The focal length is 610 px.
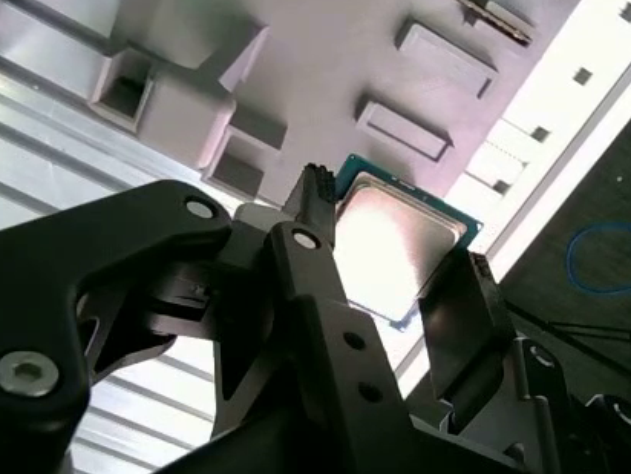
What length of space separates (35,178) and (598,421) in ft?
1.249

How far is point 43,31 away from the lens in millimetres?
359

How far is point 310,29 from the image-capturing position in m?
0.343

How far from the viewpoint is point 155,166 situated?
394 millimetres

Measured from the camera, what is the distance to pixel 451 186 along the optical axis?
381 millimetres

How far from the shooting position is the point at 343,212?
0.155m

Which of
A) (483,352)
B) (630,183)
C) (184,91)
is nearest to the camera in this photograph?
(483,352)

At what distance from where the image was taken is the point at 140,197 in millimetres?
106

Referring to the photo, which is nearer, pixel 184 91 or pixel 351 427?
pixel 351 427

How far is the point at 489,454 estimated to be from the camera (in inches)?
3.52

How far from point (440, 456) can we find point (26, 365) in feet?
0.181

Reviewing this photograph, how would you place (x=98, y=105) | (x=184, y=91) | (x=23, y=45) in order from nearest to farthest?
(x=184, y=91)
(x=98, y=105)
(x=23, y=45)

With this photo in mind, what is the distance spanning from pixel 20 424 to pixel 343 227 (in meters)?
0.104

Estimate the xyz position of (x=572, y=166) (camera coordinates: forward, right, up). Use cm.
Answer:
(37.7, 16.2, 4.4)

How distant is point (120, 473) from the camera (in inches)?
20.74

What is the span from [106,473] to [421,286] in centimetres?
46.7

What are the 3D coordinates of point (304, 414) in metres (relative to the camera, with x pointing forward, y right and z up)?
(0.081, -0.002, -0.024)

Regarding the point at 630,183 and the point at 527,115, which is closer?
the point at 527,115

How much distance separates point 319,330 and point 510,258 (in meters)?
0.348

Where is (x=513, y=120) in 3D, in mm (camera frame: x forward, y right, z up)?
(367, 120, 70)

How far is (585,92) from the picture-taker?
35.6 centimetres

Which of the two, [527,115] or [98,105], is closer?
[98,105]
